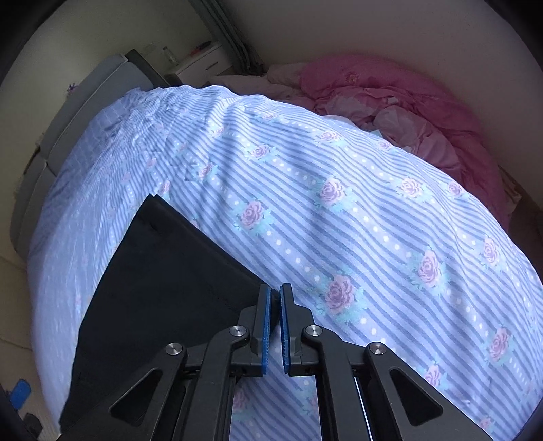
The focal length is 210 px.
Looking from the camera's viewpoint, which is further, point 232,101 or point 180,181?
point 232,101

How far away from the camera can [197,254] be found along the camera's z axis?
0.158 meters

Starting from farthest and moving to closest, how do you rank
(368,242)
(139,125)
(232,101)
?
1. (139,125)
2. (232,101)
3. (368,242)

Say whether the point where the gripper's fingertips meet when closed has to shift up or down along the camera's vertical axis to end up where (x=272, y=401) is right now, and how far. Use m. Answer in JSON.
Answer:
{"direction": "down", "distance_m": 0.069}

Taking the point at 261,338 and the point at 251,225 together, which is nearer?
the point at 261,338

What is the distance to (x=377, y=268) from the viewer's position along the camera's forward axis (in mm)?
116

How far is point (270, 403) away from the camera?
0.327 feet

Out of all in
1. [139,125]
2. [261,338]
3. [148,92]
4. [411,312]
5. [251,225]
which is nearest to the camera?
[261,338]

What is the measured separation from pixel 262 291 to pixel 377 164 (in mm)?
133

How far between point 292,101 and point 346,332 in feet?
3.213

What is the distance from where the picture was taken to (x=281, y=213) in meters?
0.152

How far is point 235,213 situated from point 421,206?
14.4cm

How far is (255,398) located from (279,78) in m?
1.302

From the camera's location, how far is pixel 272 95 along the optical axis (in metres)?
0.913

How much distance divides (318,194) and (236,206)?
67 mm

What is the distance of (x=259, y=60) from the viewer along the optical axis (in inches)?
44.31

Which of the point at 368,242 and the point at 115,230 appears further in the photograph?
the point at 115,230

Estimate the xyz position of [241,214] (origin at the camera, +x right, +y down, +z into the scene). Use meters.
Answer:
(-0.026, -0.014, 0.164)

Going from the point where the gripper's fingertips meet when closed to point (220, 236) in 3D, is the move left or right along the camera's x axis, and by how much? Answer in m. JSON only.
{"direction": "left", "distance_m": 0.044}

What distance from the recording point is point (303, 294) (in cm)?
12.4

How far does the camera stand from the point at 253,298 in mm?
128

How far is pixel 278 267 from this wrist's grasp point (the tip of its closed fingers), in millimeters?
16

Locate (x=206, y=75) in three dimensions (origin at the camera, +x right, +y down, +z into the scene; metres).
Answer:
(-0.481, -1.115, 1.121)

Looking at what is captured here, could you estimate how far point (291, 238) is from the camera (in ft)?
0.466

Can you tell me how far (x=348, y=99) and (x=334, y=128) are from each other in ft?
2.055

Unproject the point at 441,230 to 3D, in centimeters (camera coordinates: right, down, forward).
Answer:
(11.5, -0.2, 11.1)

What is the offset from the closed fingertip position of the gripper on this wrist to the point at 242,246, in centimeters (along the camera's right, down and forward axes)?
(-2.5, -2.7, 2.3)
